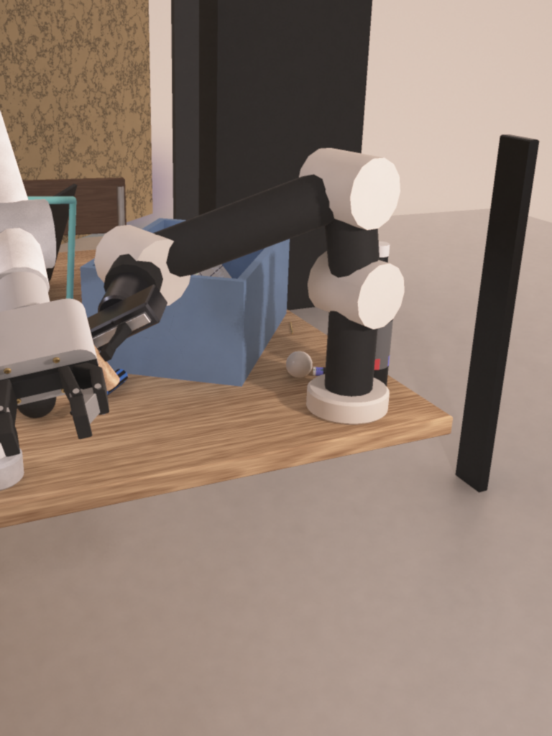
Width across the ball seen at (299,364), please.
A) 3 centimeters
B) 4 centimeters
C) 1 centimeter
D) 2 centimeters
B
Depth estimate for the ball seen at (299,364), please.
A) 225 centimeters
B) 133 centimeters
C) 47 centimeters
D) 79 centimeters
B
